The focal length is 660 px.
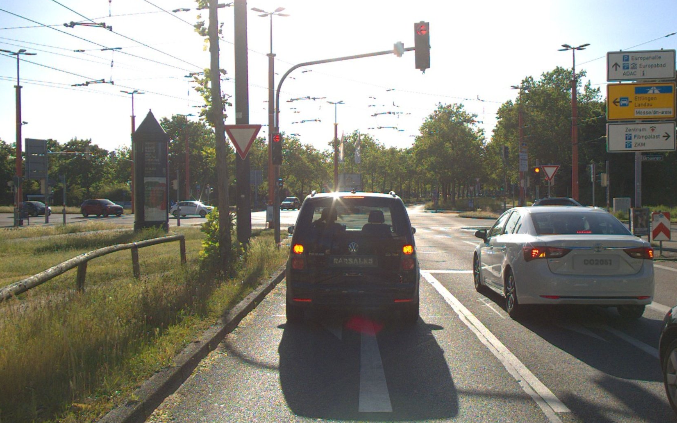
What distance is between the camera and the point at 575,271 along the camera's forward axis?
321 inches

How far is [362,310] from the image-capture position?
9.17m

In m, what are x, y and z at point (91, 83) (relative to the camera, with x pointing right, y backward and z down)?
(-8.18, -22.13, -4.03)

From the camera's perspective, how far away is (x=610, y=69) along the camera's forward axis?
72.6 ft

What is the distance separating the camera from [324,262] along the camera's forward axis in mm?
8028

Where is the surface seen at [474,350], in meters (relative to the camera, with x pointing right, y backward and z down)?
(1.44, -7.00, 1.41)

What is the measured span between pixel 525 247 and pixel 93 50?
18.3 meters

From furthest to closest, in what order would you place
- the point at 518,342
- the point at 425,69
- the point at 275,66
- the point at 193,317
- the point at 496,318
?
the point at 275,66 → the point at 425,69 → the point at 496,318 → the point at 193,317 → the point at 518,342

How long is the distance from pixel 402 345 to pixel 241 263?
18.3 ft

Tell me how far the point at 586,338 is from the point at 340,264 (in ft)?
9.73

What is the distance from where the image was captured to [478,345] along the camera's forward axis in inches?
282

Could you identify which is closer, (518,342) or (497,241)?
(518,342)

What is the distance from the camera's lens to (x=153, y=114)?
3068 cm

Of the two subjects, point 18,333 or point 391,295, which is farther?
point 391,295

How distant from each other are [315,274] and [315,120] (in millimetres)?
25311

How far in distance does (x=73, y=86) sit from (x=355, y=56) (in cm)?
1057

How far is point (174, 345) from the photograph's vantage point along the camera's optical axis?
6388mm

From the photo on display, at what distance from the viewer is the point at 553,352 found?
6.87 meters

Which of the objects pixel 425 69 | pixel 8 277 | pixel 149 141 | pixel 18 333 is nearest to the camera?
pixel 18 333

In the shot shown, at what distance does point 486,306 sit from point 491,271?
42.5 inches

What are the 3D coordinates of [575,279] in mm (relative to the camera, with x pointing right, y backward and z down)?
(2900, -8010, 786)

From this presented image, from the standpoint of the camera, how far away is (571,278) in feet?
26.3
